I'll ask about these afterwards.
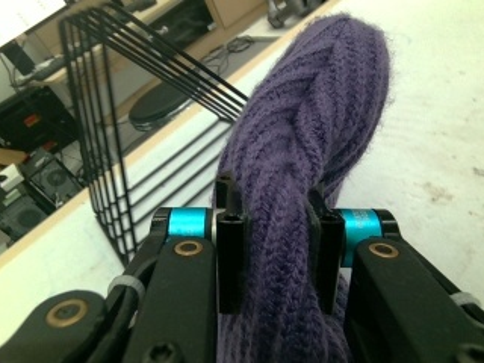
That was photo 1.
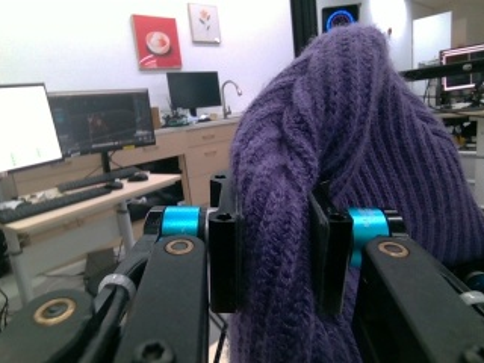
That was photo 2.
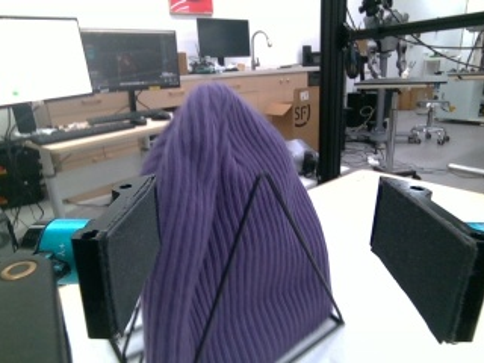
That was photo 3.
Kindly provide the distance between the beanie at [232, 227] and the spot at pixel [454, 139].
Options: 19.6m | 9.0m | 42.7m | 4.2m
4.2m
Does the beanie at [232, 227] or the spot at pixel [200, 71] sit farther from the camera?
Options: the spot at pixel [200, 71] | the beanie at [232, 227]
the spot at pixel [200, 71]
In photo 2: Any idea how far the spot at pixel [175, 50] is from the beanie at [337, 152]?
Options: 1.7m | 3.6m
3.6m
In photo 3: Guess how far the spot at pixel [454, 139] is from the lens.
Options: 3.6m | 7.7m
3.6m
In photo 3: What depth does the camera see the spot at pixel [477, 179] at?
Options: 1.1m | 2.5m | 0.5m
2.5m
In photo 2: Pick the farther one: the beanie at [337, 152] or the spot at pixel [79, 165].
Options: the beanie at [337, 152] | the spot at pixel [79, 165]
the spot at pixel [79, 165]
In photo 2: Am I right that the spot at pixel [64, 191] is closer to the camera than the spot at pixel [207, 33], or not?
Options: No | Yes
Yes
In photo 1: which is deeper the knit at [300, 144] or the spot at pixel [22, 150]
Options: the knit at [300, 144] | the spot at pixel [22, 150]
the spot at pixel [22, 150]
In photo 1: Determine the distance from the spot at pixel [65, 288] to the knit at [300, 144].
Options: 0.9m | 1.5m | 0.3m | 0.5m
0.3m
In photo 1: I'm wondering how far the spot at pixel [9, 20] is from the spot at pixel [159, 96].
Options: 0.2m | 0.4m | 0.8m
0.8m
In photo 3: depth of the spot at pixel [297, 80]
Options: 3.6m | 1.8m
3.6m
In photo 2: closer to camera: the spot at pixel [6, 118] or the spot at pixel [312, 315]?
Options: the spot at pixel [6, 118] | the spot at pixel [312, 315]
the spot at pixel [312, 315]
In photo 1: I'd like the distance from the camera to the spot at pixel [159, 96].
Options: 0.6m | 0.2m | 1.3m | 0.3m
1.3m
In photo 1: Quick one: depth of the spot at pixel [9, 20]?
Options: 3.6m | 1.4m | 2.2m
1.4m
